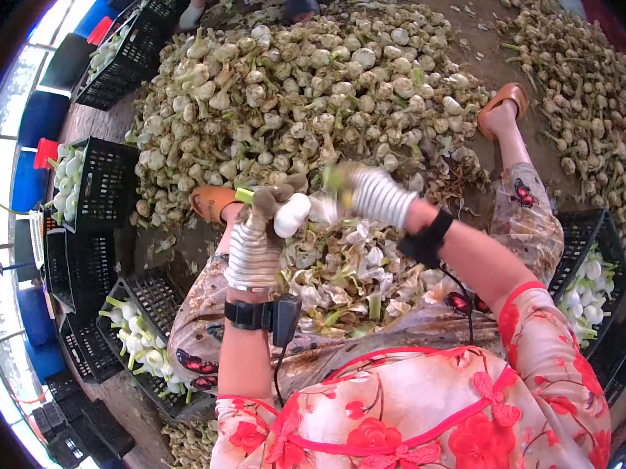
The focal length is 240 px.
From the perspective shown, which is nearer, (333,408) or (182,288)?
(333,408)

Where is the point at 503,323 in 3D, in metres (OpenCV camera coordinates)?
(0.221, 0.101, 0.200)

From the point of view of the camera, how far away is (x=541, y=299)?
0.17 meters

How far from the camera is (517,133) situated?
0.40 meters

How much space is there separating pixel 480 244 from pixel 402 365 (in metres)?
0.17

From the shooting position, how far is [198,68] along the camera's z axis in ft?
1.34

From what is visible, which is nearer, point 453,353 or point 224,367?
point 453,353

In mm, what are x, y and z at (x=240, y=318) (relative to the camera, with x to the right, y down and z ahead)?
(-93, 105, 283)

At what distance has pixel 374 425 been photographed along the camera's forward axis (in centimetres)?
16.0

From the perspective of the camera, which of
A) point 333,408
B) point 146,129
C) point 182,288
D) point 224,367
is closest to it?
point 333,408

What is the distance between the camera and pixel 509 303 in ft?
0.66

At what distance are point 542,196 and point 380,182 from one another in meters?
0.36

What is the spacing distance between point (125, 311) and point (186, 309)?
0.32 m

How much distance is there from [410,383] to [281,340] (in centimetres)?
17.2

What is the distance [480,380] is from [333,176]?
1.050 ft

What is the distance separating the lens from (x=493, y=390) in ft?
0.41

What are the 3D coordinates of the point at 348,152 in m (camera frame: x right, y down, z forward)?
(0.091, -0.220, 0.612)

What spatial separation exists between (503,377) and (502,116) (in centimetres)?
64.3

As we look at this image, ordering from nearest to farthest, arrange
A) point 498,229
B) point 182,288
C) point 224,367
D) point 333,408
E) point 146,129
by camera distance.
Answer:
point 333,408 < point 224,367 < point 498,229 < point 146,129 < point 182,288

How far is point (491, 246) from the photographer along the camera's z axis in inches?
9.02

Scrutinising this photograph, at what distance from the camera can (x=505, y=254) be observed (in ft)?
0.72

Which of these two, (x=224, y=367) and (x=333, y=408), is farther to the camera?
(x=224, y=367)

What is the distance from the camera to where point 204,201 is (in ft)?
2.04
